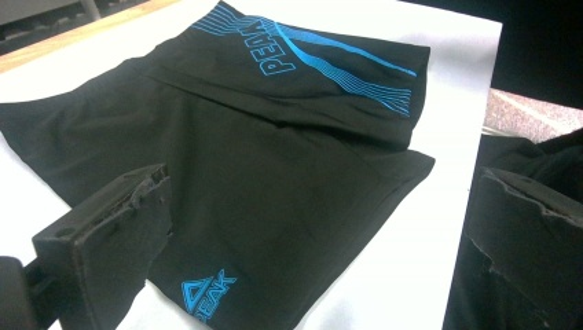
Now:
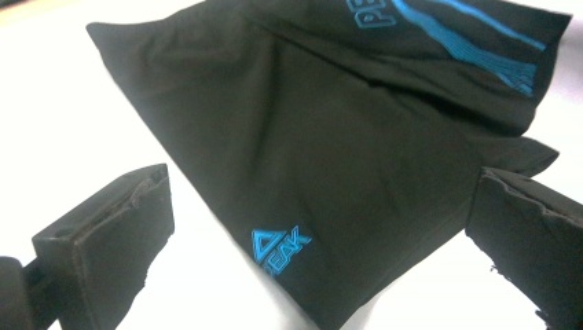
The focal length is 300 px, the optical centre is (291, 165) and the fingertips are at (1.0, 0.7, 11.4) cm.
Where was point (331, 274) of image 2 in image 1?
[257, 307]
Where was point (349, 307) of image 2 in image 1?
out of view
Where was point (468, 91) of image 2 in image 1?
[359, 119]
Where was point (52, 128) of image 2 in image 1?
out of view
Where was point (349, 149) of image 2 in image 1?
[265, 187]
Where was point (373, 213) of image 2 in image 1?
[292, 241]
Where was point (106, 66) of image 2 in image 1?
[11, 147]
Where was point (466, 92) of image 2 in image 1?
[358, 121]
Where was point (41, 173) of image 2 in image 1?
out of view
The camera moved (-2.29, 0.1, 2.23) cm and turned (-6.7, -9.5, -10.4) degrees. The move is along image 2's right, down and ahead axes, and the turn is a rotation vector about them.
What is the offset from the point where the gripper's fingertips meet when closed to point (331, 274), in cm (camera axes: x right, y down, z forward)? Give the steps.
Match in image 1: (257, 307)
Lens distortion: small
With the camera's turn undone = (257, 307) rotated by (6.7, 9.5, 10.4) degrees = (286, 261)
Disparity in x = 286 - 331 = -45 px
Pixels from centre = 286 - 291 = -5 px
Depth = (focal length × move right - pixels from centre × move ahead) / disparity = (300 × (-2.29) - (-5) × 2.23) / (-45) = (-687 - (-11.15)) / (-45) = -675.85 / (-45) = 15.0 cm
Right of the camera = (x - centre x) × depth / focal length = (331 - 291) × 15.0 / 300 = 2.0 cm
Down from the camera = (y - centre y) × depth / focal length = (274 - 165) × 15.0 / 300 = 5.5 cm
Offset = (right, down, depth) - fingertips = (2.0, 5.5, 15.0) - (1.0, 0.7, 11.4) = (1.0, 4.8, 3.6) cm
Between the fingers? no
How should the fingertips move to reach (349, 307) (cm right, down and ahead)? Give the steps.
Match in image 1: out of view, so can't triangulate
Depth by eye ≈ 14.6 cm
Right of the camera = (x - centre x) × depth / focal length = (349 - 291) × 14.6 / 300 = 2.8 cm
Down from the camera = (y - centre y) × depth / focal length = (307 - 165) × 14.6 / 300 = 6.9 cm
Offset = (right, down, depth) - fingertips = (2.8, 6.9, 14.6) - (1.0, 0.7, 11.4) = (1.8, 6.2, 3.2) cm
Between the fingers? no
